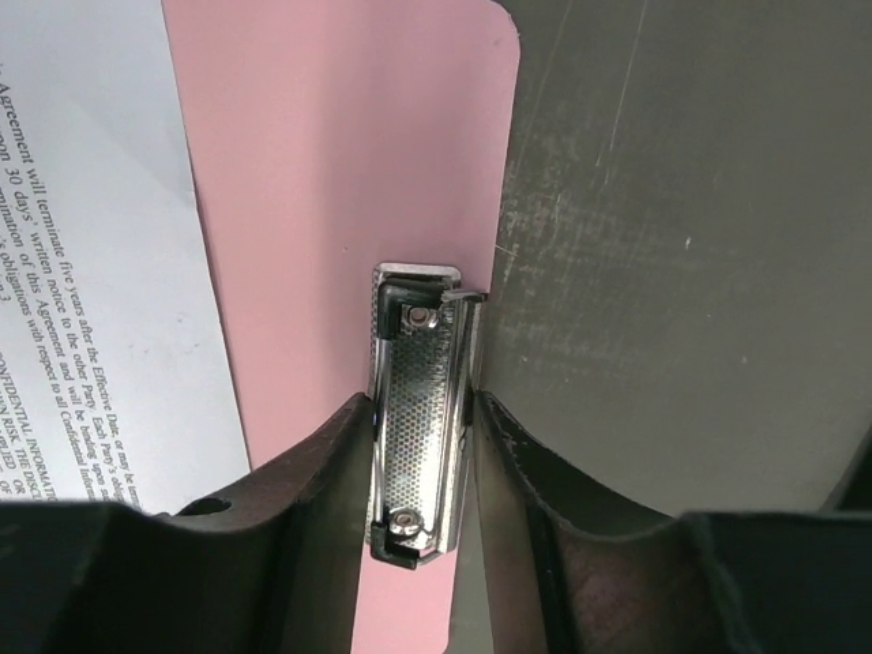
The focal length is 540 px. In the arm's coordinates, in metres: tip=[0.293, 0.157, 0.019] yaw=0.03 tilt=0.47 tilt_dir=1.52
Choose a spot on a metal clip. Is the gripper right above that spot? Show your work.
Metal clip: pixel (416, 354)
Where the gripper would land: (422, 404)
Offset right in the image ~ -0.003 m
Offset up in the image ~ 0.016 m
Image right, in the arm's axes = (cos(yaw), sin(yaw)) = (cos(0.03), sin(0.03)) = (1.000, 0.030)
Image up, in the arm's axes = (-sin(yaw), cos(yaw)) = (-0.030, 1.000)
Move = offset right * image right + offset up * image up = -0.003 * (1.000, 0.030) + 0.016 * (-0.030, 1.000) = (-0.003, 0.016) m
Goal = tip + move = (0.293, 0.157) + (-0.003, 0.016) = (0.290, 0.173) m
Distance to move = sqrt((-0.003)**2 + 0.016**2) = 0.016 m
Lined up (within 0.02 m)? 0.016 < 0.02, so yes
